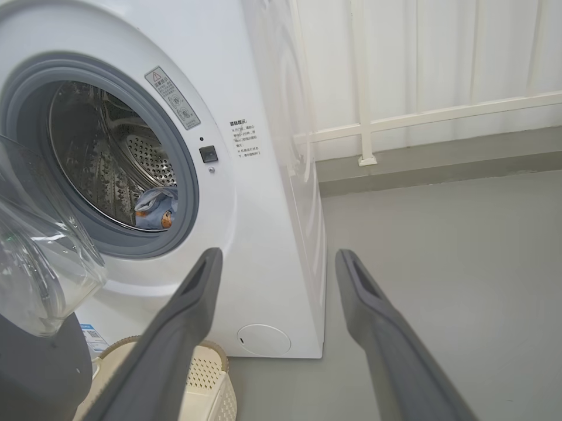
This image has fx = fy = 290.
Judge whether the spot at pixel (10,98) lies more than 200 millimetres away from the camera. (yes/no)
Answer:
Yes
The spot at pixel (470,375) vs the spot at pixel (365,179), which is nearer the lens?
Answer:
It looks like the spot at pixel (470,375) is nearer.
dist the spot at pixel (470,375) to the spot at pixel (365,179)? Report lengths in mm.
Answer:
About 725 millimetres, straight-line.
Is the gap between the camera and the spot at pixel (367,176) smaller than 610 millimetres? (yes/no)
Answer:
No
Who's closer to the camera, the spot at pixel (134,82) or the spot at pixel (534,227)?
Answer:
The spot at pixel (134,82) is nearer.
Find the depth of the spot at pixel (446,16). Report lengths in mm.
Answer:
Estimated at 922 millimetres.
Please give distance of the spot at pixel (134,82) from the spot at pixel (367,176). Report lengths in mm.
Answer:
Around 894 millimetres.
